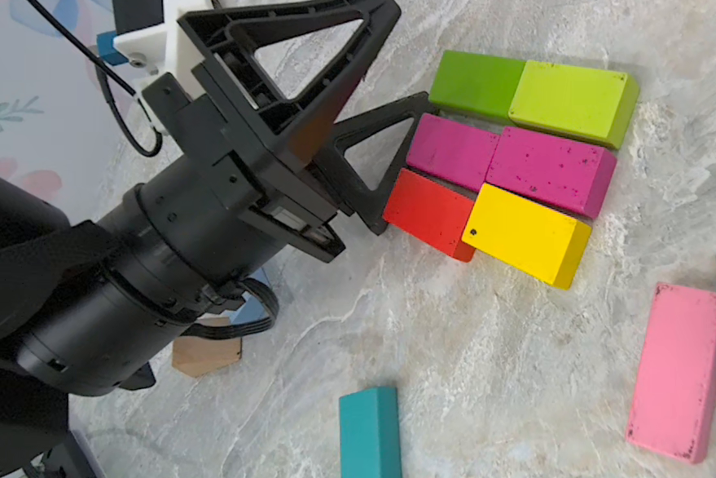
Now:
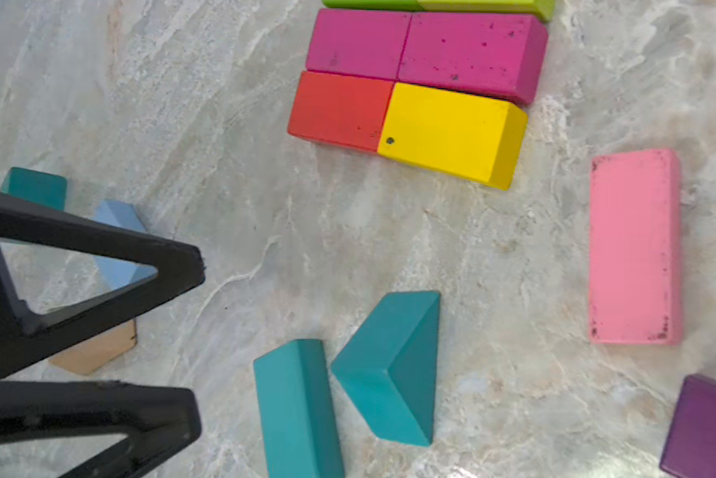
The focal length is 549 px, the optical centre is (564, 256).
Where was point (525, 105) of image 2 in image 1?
[591, 220]
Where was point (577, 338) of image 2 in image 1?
[614, 431]
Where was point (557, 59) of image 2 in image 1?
[622, 184]
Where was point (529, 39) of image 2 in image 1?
[599, 167]
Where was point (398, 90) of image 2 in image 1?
[485, 190]
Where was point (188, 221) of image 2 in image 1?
[294, 261]
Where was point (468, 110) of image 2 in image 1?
[542, 219]
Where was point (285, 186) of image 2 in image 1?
[380, 248]
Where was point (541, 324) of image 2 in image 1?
[584, 413]
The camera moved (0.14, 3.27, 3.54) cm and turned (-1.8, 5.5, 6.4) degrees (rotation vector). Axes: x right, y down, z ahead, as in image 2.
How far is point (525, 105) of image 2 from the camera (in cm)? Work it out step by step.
Match in image 1: (591, 220)
Lens distortion: small, but non-square pixels can throw off triangulation
Estimated depth ~ 21.8 cm
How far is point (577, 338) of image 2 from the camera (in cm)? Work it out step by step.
Match in image 1: (614, 431)
Lens distortion: small, but non-square pixels can throw off triangulation
Estimated depth ~ 20.1 cm
